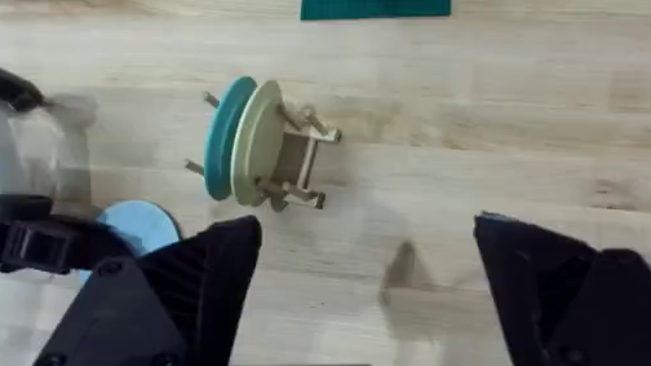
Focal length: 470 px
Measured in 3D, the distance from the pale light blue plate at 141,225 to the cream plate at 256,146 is 193 millimetres.
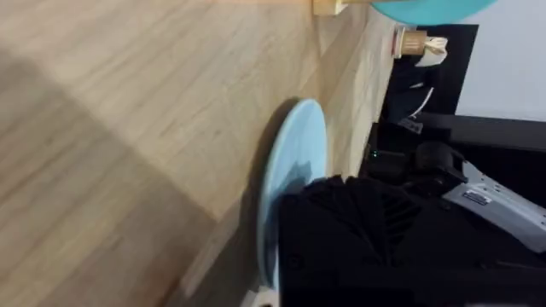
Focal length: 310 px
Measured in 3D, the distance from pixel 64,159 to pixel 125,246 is 29 millimetres.
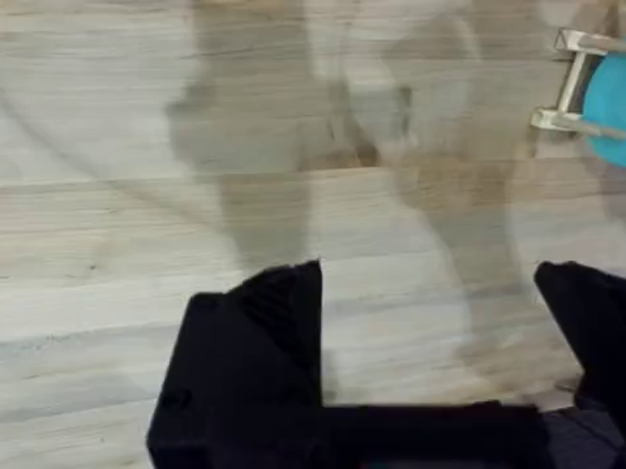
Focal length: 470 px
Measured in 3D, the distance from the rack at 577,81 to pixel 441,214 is 169 millimetres.
